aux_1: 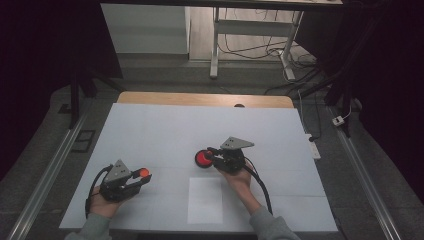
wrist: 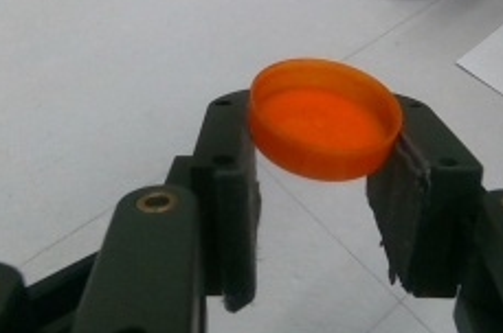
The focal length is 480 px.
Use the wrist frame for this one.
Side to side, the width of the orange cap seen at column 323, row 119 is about 3.3 centimeters.
